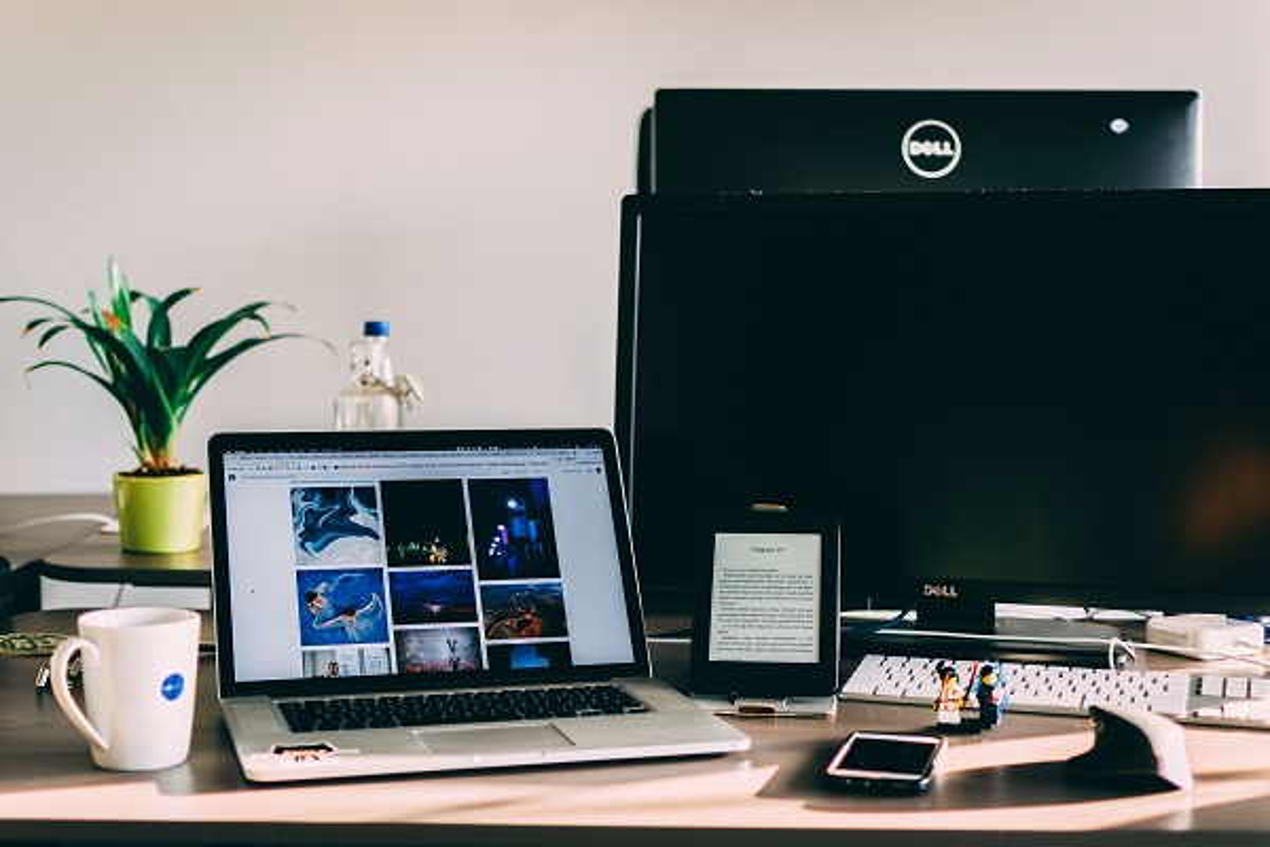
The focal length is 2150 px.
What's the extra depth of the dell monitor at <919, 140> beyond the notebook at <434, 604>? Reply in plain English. The dell monitor at <919, 140> is farther by 0.42 m.
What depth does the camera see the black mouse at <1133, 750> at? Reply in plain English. It's about 1.47 m away.
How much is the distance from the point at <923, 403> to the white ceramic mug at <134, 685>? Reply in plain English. Straight line: 0.70 m.
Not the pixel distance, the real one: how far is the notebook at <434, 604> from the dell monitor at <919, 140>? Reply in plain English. It comes to 0.73 m.
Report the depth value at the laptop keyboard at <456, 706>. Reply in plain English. I'd estimate 1.60 m.
